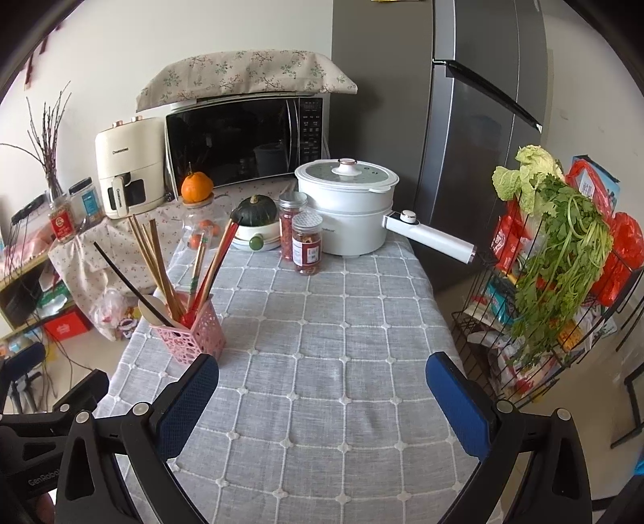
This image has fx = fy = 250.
**Question:** Compare pixel <381, 216> with pixel <296, 380>: which one is closer to the camera?
**Answer:** Pixel <296, 380>

**Question:** From this vantage point, how far off is pixel <226, 102>?
**Answer:** 0.477 m

**Question:** Which is nearer in depth, pixel <292, 301> or pixel <307, 115>?
**Answer:** Pixel <292, 301>

**Question:** Give me the depth of pixel <406, 398>.
**Answer:** 0.312 m

**Question:** What's the length of the vector from pixel <141, 129> to pixel <381, 216>?
**Answer:** 0.698 m

**Question:** how far away is pixel <141, 129> from the camera in this shot
**Answer:** 0.450 m

**Question:** Next, the distance between pixel <292, 301> and pixel <307, 115>.
**Answer:** 0.532 m

**Question:** What is the direct line distance between pixel <296, 380> and pixel <406, 398>?
**Answer:** 0.161 m

